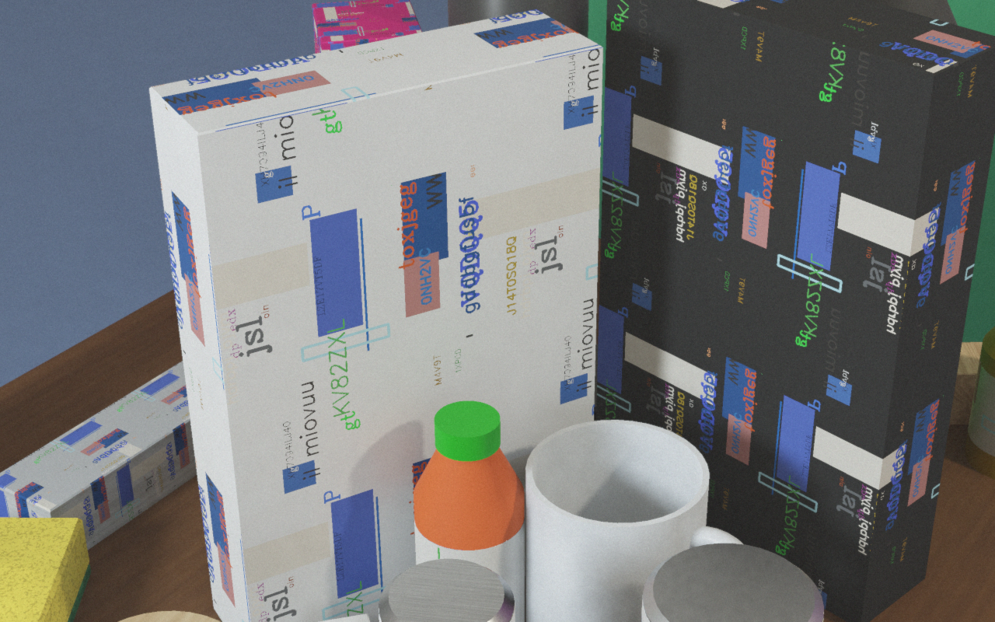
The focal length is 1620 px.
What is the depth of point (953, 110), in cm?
68.1
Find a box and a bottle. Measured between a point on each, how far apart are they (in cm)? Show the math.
Box: at (374, 288), depth ≈ 71.5 cm
Bottle: at (472, 497), depth ≈ 72.8 cm
Difference in the image plane ≈ 10.4 cm
Depth difference = 72.8 − 71.5 = 1.3 cm
Straight-line distance = √(difference in the image plane² + depth difference²) = √(10.4² + 1.3²) = 10.5 cm
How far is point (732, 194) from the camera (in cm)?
76.6
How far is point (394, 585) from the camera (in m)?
0.632
